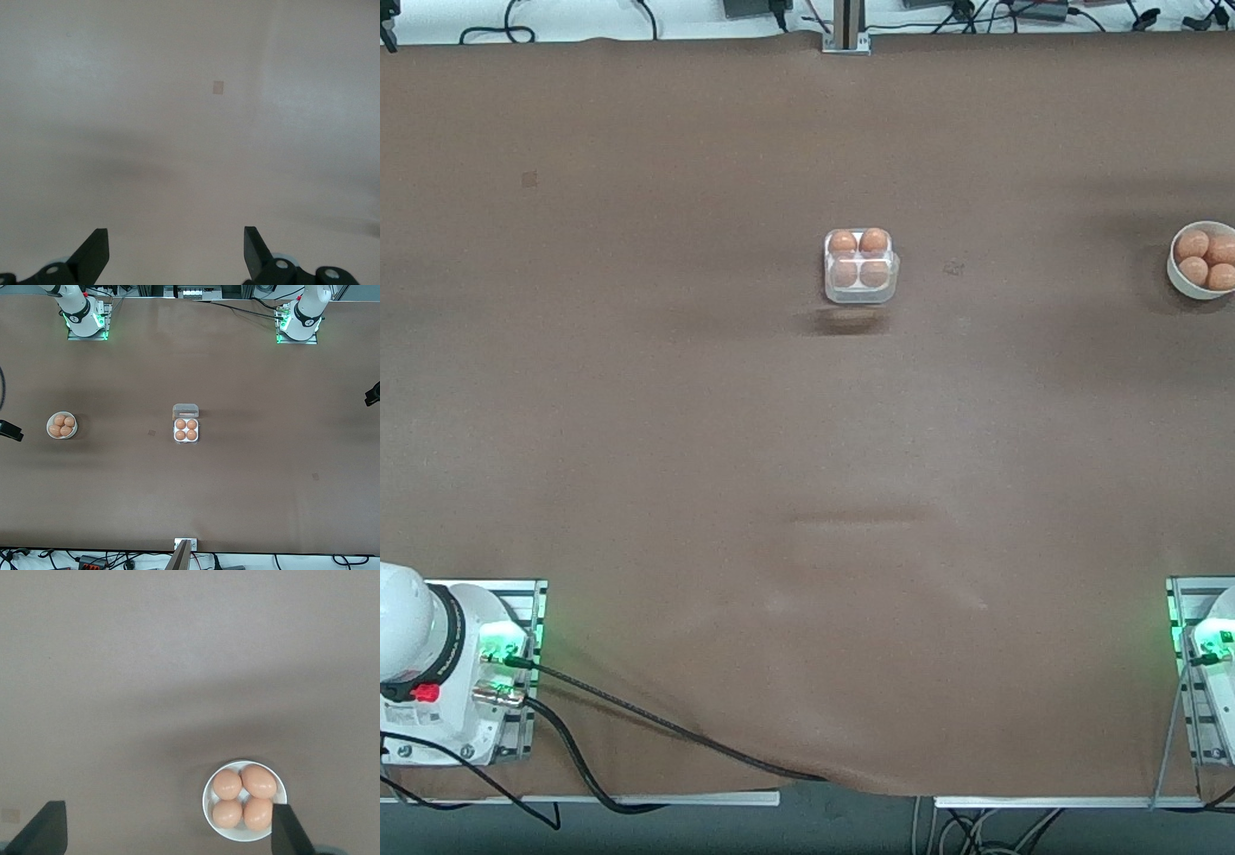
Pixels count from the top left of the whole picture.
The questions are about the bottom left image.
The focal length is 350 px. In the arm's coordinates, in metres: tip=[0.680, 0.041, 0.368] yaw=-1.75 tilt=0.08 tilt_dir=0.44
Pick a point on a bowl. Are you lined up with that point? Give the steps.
Bowl: pixel (245, 796)
Spot straight below the gripper: (198, 711)
Offset right in the picture ≈ 0.070 m
Offset up in the picture ≈ -0.128 m
Picture right, in the arm's axes = (cos(yaw), sin(yaw)) = (cos(-1.75), sin(-1.75)) = (-0.178, -0.984)
Picture up, in the arm's axes = (-sin(yaw), cos(yaw)) = (0.984, -0.178)
Move = offset right × picture right + offset up × picture up = 0.070 × (-0.178, -0.984) + (-0.128) × (0.984, -0.178) = (-0.138, -0.046) m
Goal = tip + move = (0.680, 0.041) + (-0.138, -0.046) = (0.542, -0.005) m
Distance to move = √((-0.138)² + (-0.046)²) = 0.145 m
Lined up (within 0.02 m)? 0.145 ≥ 0.02, so no
